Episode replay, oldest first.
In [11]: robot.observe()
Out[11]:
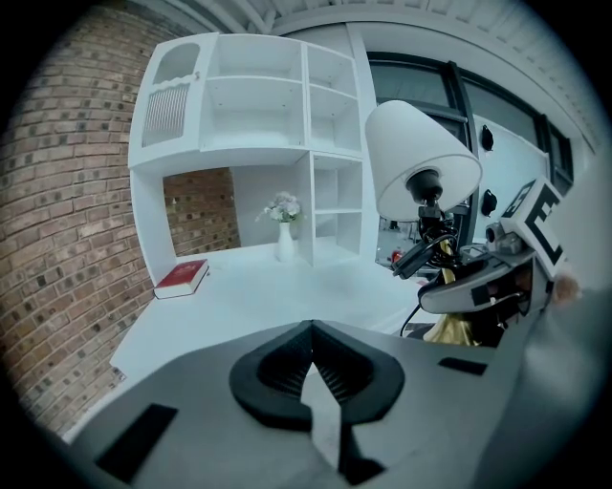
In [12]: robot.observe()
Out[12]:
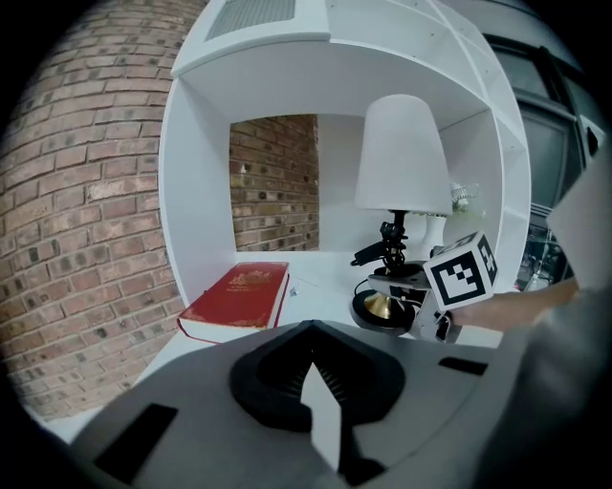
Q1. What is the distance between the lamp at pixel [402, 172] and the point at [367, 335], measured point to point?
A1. Approx. 181 mm

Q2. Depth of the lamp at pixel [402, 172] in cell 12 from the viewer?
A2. Approx. 148 mm

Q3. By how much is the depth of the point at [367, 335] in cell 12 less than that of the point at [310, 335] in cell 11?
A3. 23 mm

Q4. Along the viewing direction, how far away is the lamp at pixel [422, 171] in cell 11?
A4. Approx. 151 mm

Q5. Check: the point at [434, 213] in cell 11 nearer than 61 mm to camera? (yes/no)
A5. No

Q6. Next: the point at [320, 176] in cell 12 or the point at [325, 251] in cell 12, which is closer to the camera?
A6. The point at [325, 251] in cell 12

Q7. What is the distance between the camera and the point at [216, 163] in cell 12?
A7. Approx. 312 mm

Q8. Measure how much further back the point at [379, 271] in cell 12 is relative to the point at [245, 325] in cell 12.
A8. Approx. 63 mm

